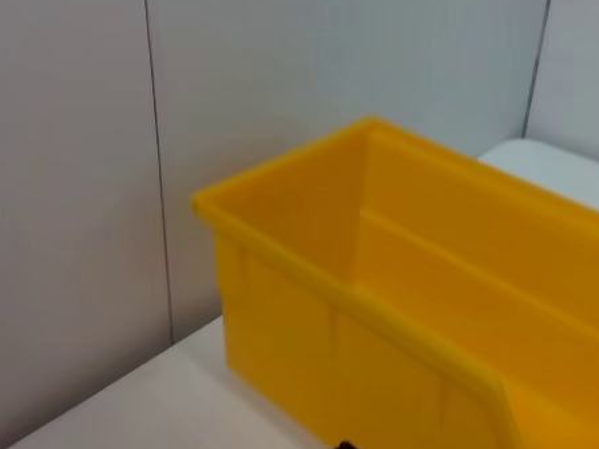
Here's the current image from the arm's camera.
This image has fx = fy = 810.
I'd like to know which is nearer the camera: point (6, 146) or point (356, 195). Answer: Point (6, 146) is nearer the lens.
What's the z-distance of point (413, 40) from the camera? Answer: About 56.2 cm from the camera.
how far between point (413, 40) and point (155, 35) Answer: Best guess: 22.0 cm.
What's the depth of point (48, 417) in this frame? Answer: 46.3 cm or so.
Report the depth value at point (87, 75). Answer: Roughly 38.7 cm.
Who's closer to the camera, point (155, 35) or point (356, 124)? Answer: That's point (155, 35).
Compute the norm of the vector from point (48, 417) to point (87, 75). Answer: Best guess: 19.8 cm.
